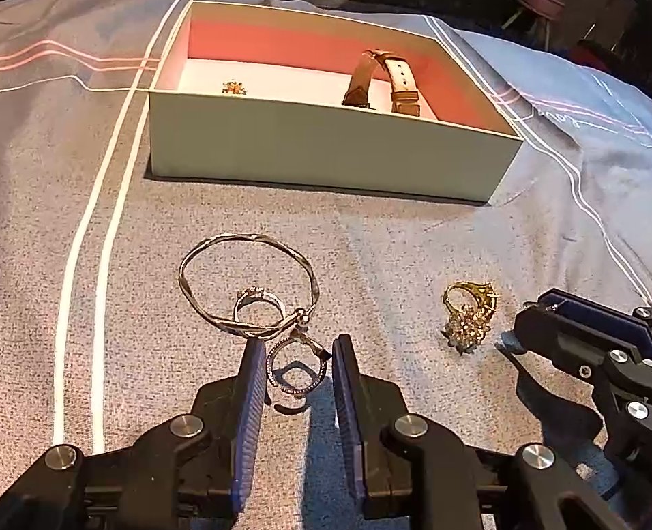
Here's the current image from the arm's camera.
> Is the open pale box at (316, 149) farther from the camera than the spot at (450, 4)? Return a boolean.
False
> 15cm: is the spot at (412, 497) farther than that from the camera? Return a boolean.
False
